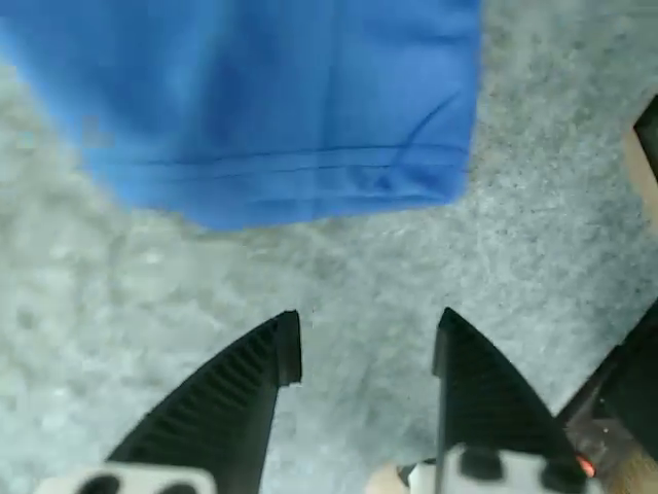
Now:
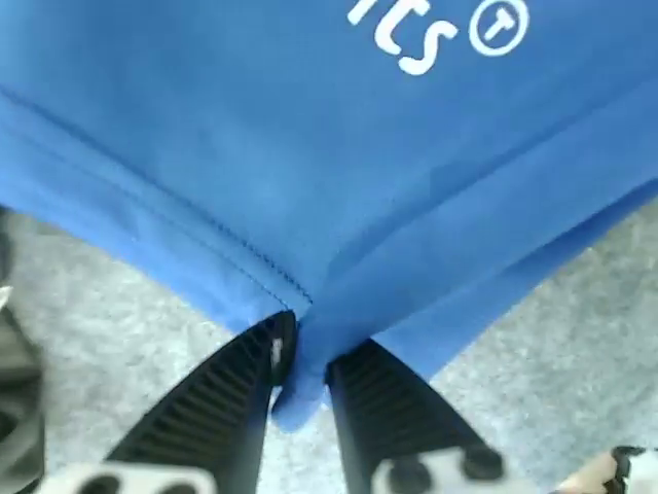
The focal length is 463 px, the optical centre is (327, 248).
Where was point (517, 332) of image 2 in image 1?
hidden
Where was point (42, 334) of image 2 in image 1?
out of view
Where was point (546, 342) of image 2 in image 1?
hidden
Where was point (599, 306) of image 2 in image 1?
hidden
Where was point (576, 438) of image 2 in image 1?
[341, 469]
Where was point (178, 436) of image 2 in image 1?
on the gripper
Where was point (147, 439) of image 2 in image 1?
on the gripper
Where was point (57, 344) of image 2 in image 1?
out of view
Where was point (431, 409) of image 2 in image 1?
on the gripper
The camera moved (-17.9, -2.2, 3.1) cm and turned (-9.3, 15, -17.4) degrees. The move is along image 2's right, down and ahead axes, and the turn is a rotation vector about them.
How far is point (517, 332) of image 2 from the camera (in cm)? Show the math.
In image 1: hidden, so can't triangulate
Depth by eye ≈ 16.1 cm
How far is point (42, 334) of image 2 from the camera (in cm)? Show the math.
In image 1: out of view, so can't triangulate
Depth by eye ≈ 14.2 cm
